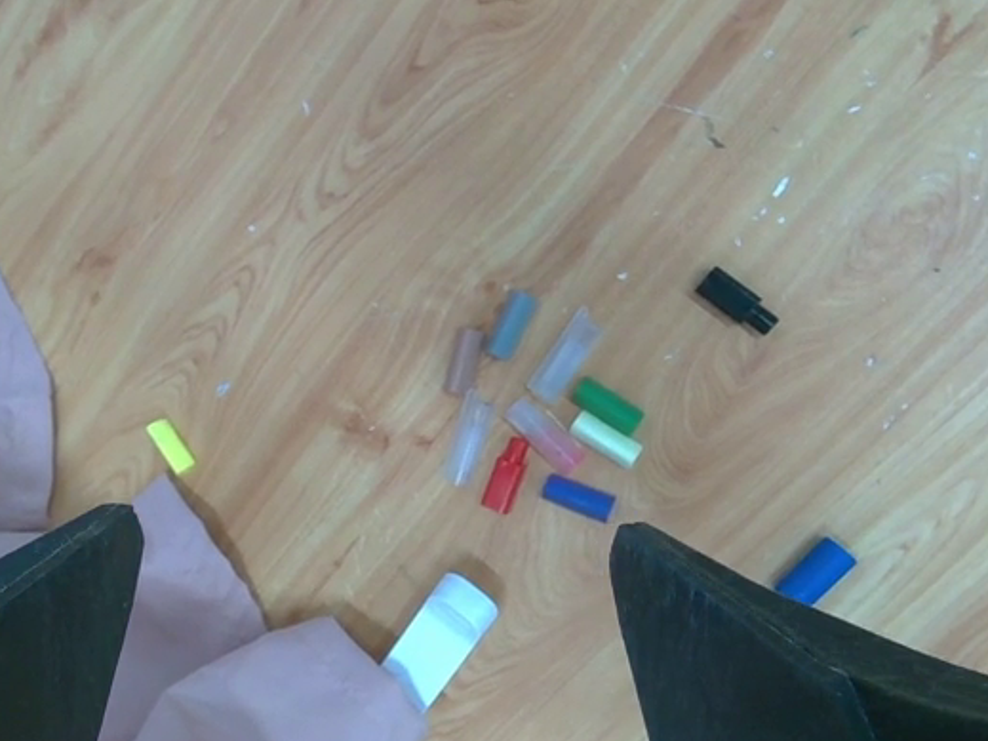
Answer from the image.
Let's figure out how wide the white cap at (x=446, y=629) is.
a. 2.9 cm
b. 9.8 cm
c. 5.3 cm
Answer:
a.
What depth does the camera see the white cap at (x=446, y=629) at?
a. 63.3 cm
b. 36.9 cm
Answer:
b.
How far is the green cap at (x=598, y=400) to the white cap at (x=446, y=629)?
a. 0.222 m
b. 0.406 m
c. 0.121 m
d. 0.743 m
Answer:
c.
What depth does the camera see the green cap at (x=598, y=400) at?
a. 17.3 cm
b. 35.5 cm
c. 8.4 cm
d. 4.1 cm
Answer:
b.
